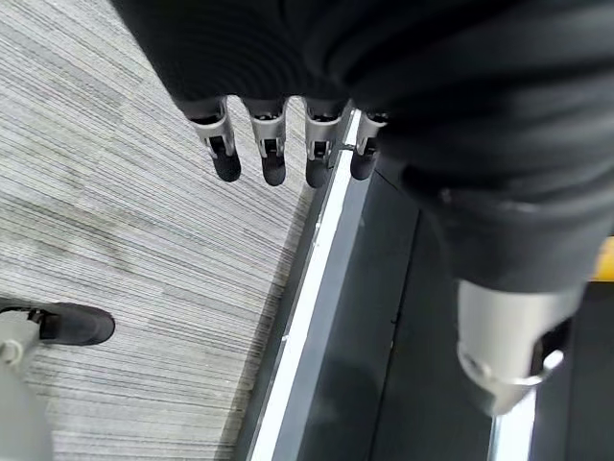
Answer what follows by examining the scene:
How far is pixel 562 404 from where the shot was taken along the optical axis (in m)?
0.512

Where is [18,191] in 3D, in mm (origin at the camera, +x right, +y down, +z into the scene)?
(-472, -92, 481)

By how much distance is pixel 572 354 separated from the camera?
529 millimetres

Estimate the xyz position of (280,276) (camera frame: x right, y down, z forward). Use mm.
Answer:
(-84, 72, 778)

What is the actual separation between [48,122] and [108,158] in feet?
0.323

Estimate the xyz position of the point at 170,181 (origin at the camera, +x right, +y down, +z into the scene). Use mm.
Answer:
(-293, -137, 619)

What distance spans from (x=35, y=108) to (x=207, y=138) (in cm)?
57.6

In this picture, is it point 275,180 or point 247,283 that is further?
point 247,283

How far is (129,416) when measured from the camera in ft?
1.857

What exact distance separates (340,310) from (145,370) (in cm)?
41.2

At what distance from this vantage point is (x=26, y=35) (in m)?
0.488

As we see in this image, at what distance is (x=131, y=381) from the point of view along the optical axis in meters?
0.570

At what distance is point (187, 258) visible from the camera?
63.6 centimetres

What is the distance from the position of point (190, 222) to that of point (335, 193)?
327mm

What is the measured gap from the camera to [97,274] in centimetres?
54.2

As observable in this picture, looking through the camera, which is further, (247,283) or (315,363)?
(247,283)

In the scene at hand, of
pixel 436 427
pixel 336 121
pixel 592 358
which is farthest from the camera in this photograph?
pixel 436 427

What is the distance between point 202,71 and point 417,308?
788mm

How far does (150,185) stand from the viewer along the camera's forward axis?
0.597m

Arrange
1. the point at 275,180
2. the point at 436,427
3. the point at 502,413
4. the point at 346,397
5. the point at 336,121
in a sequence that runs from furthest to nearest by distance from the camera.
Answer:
1. the point at 346,397
2. the point at 436,427
3. the point at 275,180
4. the point at 336,121
5. the point at 502,413

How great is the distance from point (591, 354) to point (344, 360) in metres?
0.450

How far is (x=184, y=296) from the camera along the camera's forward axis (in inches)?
24.87
